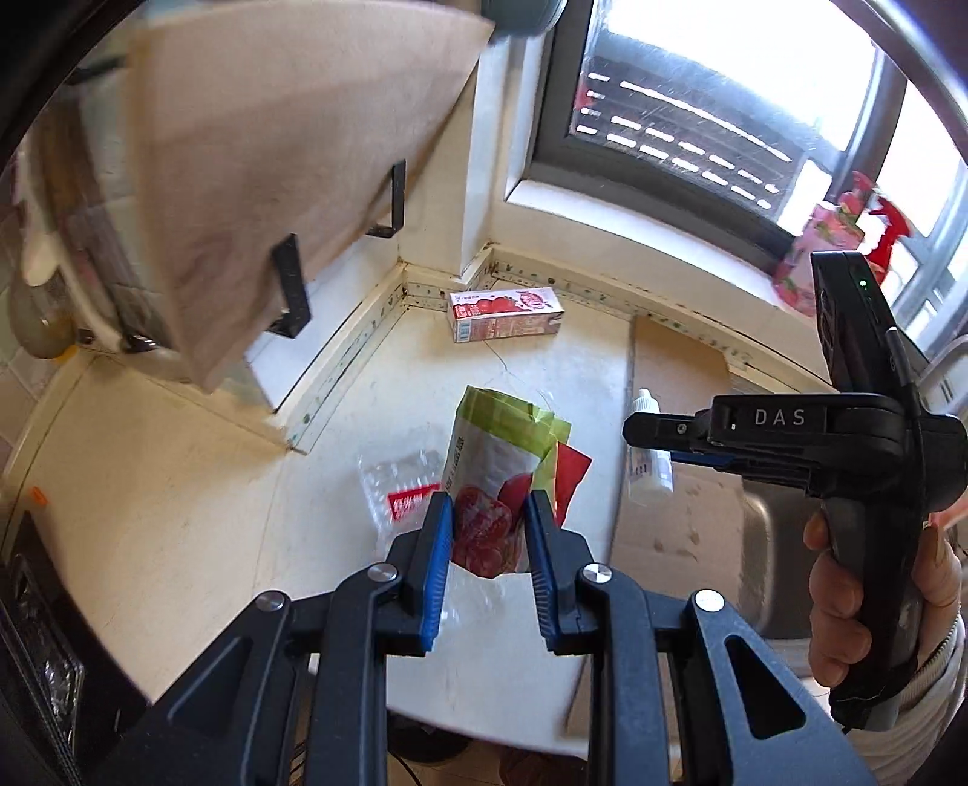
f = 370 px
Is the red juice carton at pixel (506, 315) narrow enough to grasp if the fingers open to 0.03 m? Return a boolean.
False
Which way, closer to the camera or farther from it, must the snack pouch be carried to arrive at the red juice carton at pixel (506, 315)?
Farther
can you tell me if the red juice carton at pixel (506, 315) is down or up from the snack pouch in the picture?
Up
